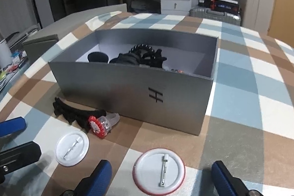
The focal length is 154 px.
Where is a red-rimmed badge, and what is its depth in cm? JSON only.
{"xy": [160, 171], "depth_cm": 12.1}
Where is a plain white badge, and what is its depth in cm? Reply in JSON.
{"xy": [72, 148], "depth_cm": 13.4}
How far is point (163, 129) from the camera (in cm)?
15.1
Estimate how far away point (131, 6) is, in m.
1.517
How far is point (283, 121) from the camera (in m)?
0.151
